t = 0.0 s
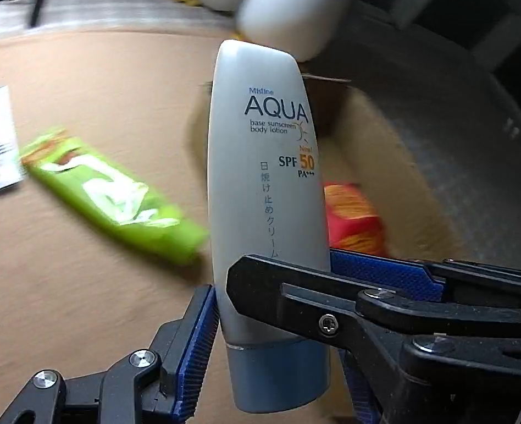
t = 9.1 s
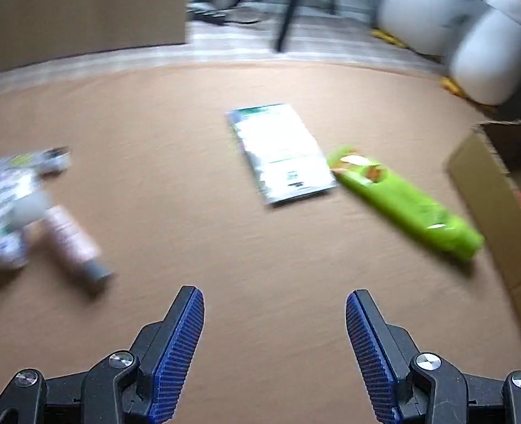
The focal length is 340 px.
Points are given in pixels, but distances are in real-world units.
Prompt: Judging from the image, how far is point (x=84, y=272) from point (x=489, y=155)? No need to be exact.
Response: Around 34 cm.

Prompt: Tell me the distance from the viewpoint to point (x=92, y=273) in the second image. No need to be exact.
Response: That's 20 cm.

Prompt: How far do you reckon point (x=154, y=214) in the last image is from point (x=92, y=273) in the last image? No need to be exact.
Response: Roughly 7 cm in a straight line.

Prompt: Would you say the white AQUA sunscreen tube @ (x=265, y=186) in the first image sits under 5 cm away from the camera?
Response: no

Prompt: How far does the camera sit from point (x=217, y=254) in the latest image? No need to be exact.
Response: 24 cm from the camera.

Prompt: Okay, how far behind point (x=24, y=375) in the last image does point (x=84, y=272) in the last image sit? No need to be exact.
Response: 13 cm, approximately.

